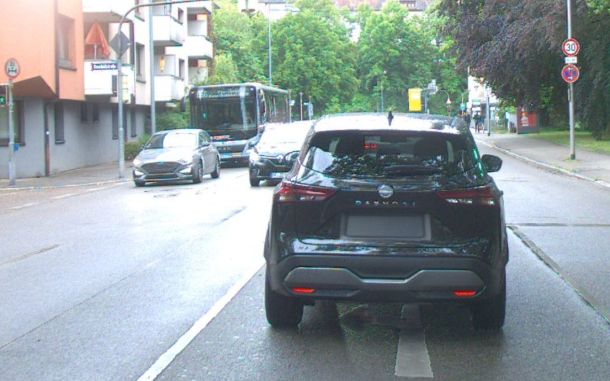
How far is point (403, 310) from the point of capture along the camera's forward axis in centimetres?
901

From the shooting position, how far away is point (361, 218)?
746cm

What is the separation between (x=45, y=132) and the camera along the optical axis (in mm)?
35211

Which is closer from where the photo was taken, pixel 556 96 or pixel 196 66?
pixel 556 96

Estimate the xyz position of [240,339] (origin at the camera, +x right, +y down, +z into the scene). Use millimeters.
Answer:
(-454, 1011, 7894)

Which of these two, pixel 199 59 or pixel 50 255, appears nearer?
pixel 50 255

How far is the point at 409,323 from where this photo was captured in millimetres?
8220

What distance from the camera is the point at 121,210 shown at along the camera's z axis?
2121 cm

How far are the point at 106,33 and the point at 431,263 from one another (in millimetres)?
37441

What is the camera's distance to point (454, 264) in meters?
7.35

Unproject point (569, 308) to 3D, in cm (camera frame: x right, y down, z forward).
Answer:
(223, 95, 902)

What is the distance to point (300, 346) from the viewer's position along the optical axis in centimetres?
763

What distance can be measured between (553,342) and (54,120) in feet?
101

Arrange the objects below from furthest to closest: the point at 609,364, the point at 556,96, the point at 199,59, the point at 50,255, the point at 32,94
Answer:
the point at 199,59
the point at 556,96
the point at 32,94
the point at 50,255
the point at 609,364

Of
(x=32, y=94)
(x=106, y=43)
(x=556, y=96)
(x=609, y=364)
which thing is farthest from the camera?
(x=556, y=96)

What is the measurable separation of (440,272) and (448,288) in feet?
0.39

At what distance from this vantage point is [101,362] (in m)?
7.31

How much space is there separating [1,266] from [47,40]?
22042 mm

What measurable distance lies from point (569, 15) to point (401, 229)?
37.9 meters

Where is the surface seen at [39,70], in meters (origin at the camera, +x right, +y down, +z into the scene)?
(-7.98, -3.48, 33.46)

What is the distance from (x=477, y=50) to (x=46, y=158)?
32936 millimetres

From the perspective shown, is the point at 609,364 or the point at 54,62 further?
the point at 54,62

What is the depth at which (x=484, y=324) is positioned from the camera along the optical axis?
7.44 m
